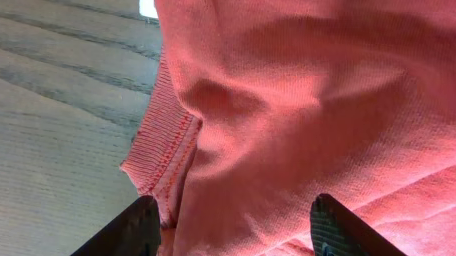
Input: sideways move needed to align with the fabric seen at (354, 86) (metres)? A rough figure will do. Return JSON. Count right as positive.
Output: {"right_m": 0.04}
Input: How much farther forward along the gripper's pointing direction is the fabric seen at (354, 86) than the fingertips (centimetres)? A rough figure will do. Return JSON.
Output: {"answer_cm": 2}
